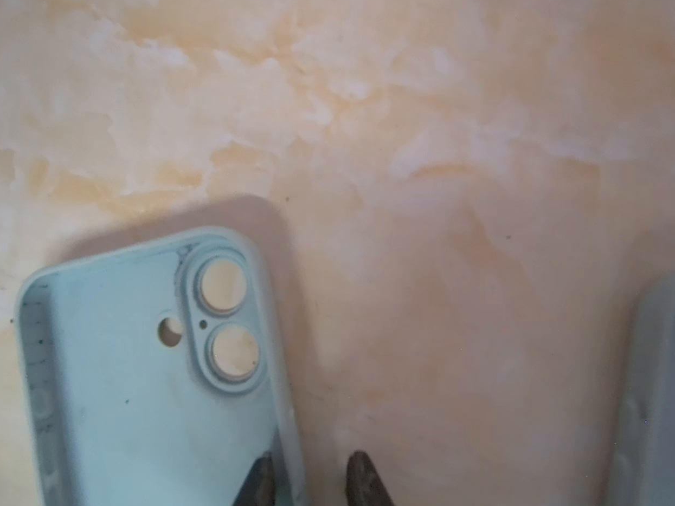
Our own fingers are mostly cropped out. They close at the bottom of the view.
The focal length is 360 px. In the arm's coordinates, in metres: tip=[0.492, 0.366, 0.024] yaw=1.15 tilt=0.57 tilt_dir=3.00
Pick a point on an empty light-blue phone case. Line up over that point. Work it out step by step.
Empty light-blue phone case: at (140, 435)
Spot straight below the gripper: (306, 468)
Error right in the image ≈ -0.049 m
Error up in the image ≈ 0.006 m
Image right, in the arm's axes = (cos(yaw), sin(yaw)) = (cos(1.15), sin(1.15)) = (0.408, 0.913)
Image up, in the arm's axes = (-sin(yaw), cos(yaw)) = (-0.913, 0.408)
Move = error right * image right + error up * image up = -0.049 * (0.408, 0.913) + 0.006 * (-0.913, 0.408) = (-0.025, -0.042) m
Target = tip + move = (0.492, 0.366) + (-0.025, -0.042) = (0.467, 0.324) m
Length of the move = sqrt((-0.025)^2 + (-0.042)^2) = 0.049 m
Already lined up (within 0.02 m)? 0.049 >= 0.02, so no
